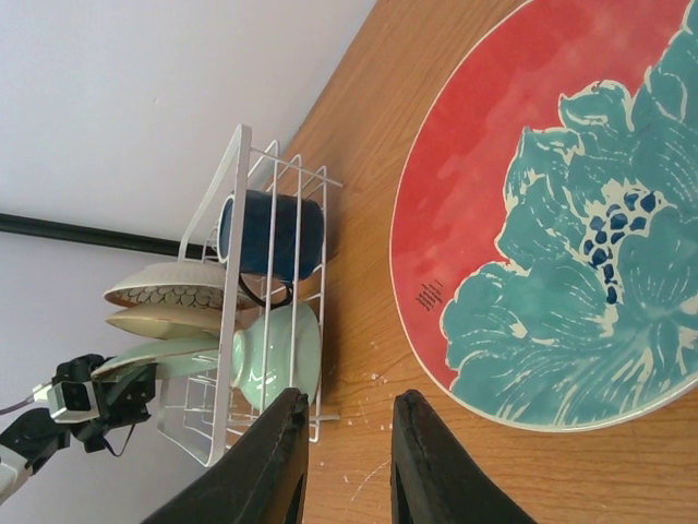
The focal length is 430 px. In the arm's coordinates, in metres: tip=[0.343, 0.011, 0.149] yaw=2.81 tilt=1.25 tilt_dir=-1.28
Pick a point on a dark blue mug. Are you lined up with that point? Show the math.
Dark blue mug: pixel (257, 201)
Where the gripper would land, going straight down: (643, 414)
Gap right in the image ≈ -0.265 m
Gap up in the image ≈ 0.202 m
Image right, in the arm's axes = (cos(yaw), sin(yaw)) = (cos(2.81), sin(2.81)) = (-0.946, 0.326)
Image up, in the arm's axes = (-sin(yaw), cos(yaw)) = (-0.326, -0.946)
Move = gap right × image right + gap up × image up = -0.265 × (-0.946, 0.326) + 0.202 × (-0.326, -0.946) = (0.185, -0.277) m
New position = tip + move = (0.343, 0.011) + (0.185, -0.277) = (0.528, -0.266) m
Length of the move = √(0.185² + (-0.277)²) = 0.333 m
Lined up (within 0.02 m)? 0.333 ≥ 0.02, so no
